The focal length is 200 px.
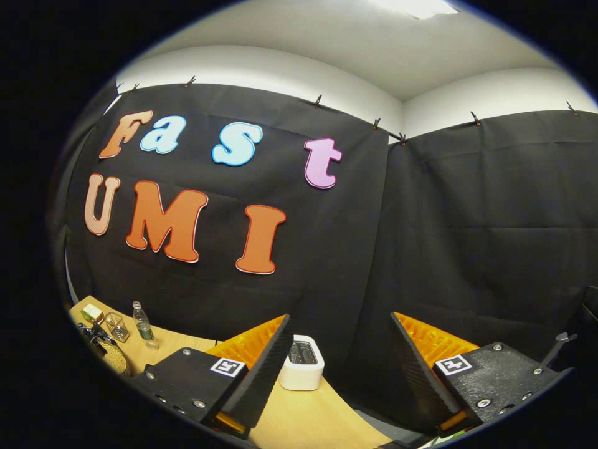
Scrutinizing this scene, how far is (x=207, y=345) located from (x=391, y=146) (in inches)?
62.52

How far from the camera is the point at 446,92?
3.923 feet

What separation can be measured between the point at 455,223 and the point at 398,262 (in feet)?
1.13

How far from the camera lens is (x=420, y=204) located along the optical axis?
0.83 m

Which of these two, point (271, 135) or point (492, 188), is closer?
point (492, 188)

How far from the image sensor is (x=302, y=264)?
0.84 meters

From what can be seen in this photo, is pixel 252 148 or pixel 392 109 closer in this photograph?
pixel 252 148

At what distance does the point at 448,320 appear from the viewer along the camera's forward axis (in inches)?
20.63

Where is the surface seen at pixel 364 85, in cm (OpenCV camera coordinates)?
(68.0, -195.5, 179.3)

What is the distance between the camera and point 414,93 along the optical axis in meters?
1.65

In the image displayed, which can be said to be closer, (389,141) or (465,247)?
(465,247)

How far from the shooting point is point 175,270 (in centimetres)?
69.2

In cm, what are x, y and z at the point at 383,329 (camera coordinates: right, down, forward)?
(38.3, 58.4, 77.9)

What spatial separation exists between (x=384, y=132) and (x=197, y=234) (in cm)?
118.3

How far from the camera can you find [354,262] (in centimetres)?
90.5

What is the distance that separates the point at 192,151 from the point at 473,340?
4.584 ft

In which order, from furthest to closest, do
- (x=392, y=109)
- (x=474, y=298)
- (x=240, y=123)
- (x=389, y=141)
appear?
1. (x=392, y=109)
2. (x=389, y=141)
3. (x=240, y=123)
4. (x=474, y=298)

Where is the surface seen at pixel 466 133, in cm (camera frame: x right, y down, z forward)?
(78.2, -53.4, 61.9)

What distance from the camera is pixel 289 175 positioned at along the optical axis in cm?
83.9

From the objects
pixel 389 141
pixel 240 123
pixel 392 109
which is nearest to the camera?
pixel 240 123

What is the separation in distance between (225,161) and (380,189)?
2.534 feet

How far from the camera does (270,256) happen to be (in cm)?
80.5

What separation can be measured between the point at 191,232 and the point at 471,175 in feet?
3.92
